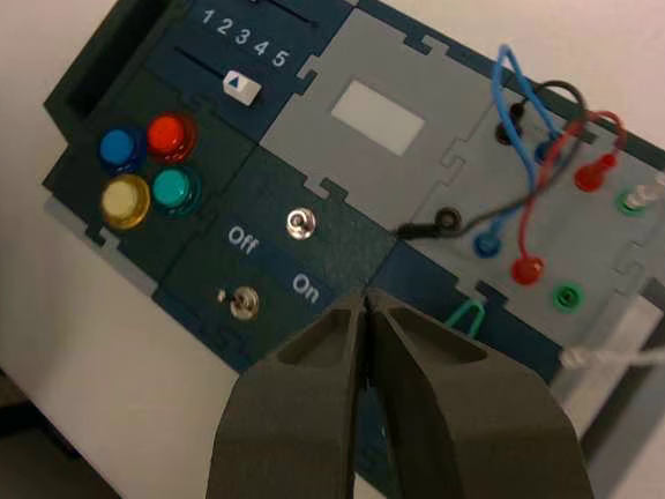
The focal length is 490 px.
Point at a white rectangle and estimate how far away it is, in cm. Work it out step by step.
Location: (376, 118)
Opposite edges: (341, 96), (413, 139)
Size in pixels = √((413 - 341)² + (139 - 96)²) = 84 px
Actual size ≈ 4.9 cm
Depth = focal length × actual size / size in pixels = 490 × 4.9 / 84 = 28.6 cm
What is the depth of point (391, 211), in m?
0.261
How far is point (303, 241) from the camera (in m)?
0.268
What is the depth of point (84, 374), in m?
0.375
